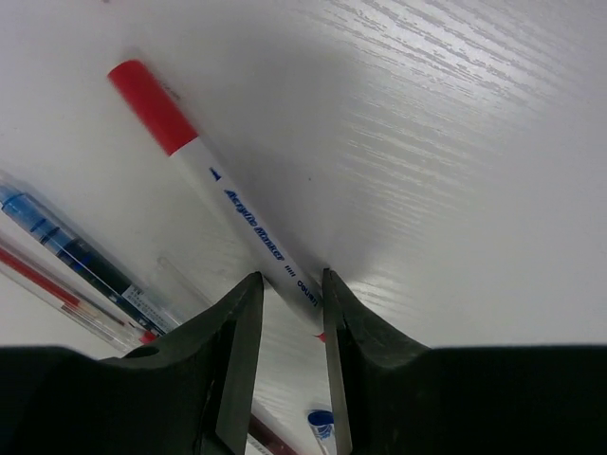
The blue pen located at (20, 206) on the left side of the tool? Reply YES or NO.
YES

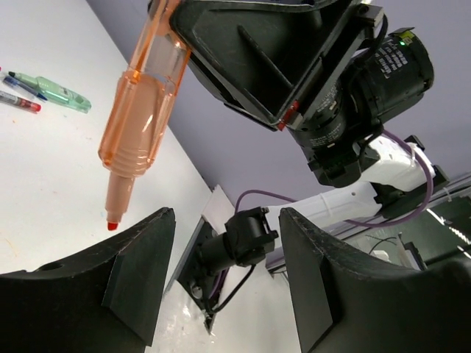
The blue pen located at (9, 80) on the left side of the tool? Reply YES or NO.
YES

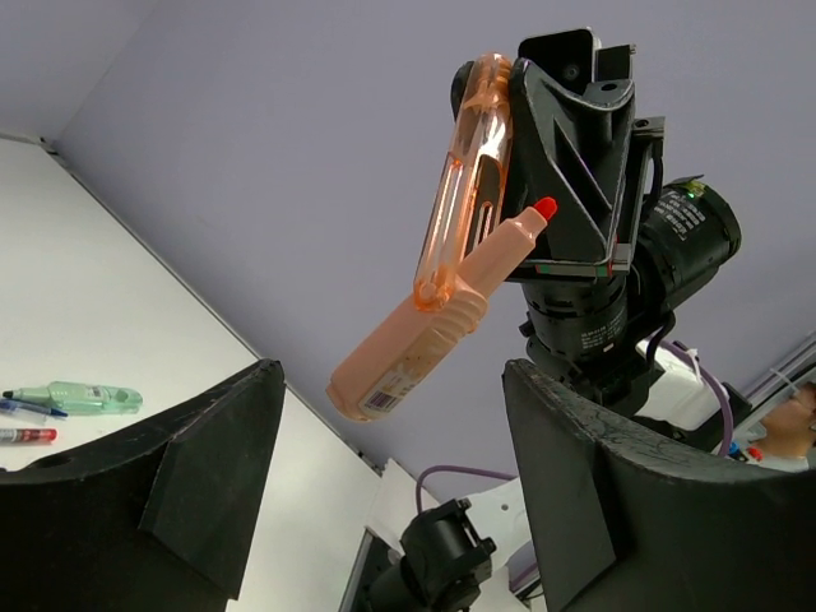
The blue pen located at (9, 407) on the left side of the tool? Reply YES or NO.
YES

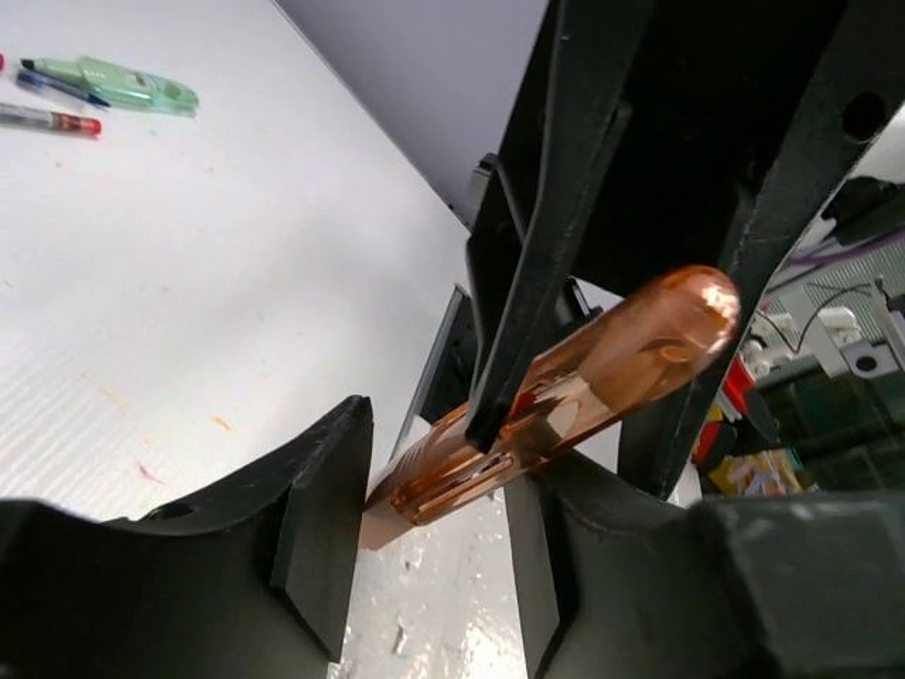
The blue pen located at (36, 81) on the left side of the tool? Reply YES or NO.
YES

